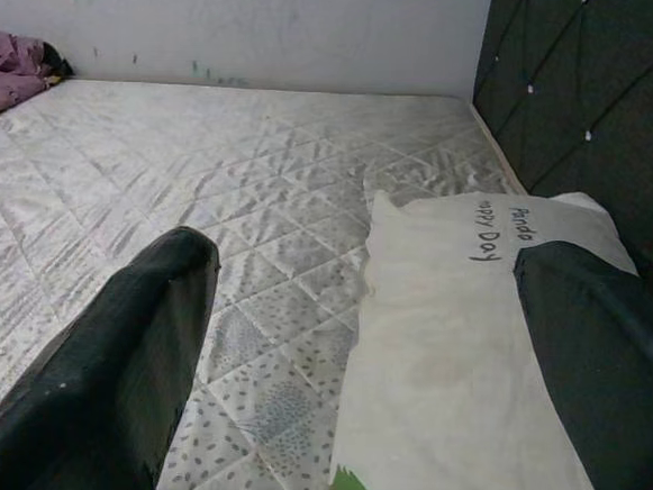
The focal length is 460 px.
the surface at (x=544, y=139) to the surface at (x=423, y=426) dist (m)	0.670
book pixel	not in view
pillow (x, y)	(x=465, y=339)
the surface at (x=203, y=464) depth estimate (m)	0.462
